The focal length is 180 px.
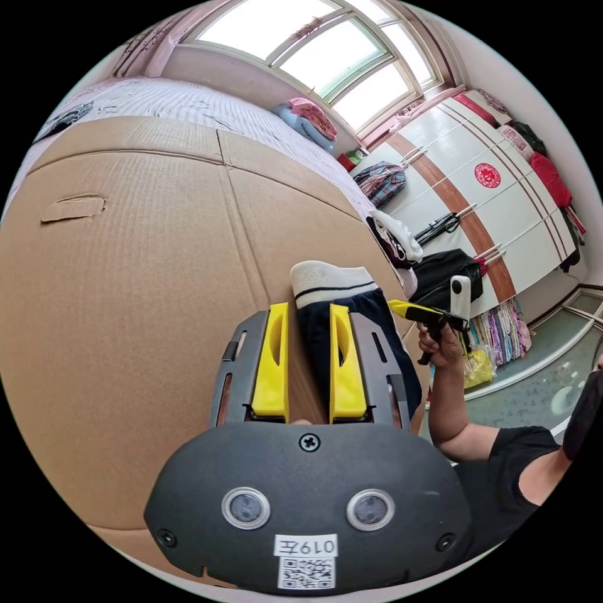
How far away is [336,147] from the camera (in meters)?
2.239

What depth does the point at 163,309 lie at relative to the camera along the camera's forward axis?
0.159 metres

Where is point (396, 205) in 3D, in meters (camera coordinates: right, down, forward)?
(1.345, -1.459, 2.131)

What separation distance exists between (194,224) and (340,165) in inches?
85.26

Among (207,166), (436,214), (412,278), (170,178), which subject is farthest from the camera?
(436,214)

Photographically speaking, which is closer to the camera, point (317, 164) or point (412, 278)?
point (317, 164)

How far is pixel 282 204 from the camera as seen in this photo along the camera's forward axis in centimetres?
40.8

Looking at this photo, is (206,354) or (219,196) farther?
(219,196)

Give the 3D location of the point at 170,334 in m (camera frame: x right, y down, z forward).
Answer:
(-0.142, 0.030, 0.155)

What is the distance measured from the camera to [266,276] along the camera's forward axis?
27.8cm

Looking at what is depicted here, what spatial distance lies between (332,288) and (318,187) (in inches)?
24.53

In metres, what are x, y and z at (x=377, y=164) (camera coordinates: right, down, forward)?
(1.097, -2.119, 2.023)

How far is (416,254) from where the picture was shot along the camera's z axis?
0.970m

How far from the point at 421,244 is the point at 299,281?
246.0 cm

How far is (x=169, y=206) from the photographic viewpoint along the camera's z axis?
0.202m

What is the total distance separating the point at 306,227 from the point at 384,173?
2.508 m

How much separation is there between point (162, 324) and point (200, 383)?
0.243 ft

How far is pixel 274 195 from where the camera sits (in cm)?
40.7

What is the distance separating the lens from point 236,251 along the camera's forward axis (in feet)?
0.846

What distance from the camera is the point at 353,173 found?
93.20 inches

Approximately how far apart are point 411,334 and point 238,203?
74.5 cm

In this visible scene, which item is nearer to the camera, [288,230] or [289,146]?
[288,230]

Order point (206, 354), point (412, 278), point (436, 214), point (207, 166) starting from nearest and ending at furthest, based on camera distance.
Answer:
1. point (206, 354)
2. point (207, 166)
3. point (412, 278)
4. point (436, 214)
